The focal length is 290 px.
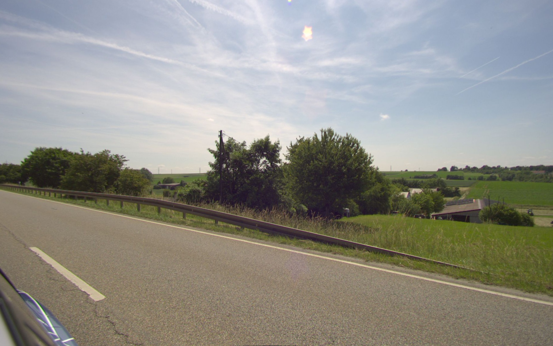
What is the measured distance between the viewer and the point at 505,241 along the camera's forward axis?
17272mm

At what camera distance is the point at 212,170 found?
36.5m

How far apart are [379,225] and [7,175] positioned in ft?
291

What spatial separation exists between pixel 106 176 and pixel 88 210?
37.2 ft

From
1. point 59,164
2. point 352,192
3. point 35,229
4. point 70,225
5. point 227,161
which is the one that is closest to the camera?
point 35,229

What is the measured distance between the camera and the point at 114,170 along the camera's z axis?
982 inches

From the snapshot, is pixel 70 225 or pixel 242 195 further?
pixel 242 195

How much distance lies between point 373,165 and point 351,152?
2.73 metres

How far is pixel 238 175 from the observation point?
3325cm

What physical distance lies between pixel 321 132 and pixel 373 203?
44.9 meters

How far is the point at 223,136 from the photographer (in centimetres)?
3373

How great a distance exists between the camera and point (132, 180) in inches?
939

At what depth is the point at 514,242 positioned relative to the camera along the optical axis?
17.4m

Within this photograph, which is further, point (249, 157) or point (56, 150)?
point (56, 150)

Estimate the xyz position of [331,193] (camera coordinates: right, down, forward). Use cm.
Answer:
(502, 173, 2436)

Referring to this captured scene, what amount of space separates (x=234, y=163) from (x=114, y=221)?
23459mm

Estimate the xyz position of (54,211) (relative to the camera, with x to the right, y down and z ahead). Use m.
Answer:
(-10.56, 1.87, 13.94)

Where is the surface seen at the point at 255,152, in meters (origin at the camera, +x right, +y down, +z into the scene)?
(-2.09, -2.29, 35.10)

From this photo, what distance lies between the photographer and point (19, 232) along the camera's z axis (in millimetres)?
7942

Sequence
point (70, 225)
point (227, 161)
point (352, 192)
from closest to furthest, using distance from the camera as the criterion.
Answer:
point (70, 225) → point (352, 192) → point (227, 161)

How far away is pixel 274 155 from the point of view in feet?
116

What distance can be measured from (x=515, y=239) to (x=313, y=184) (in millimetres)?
13781

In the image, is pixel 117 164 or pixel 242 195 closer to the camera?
pixel 117 164
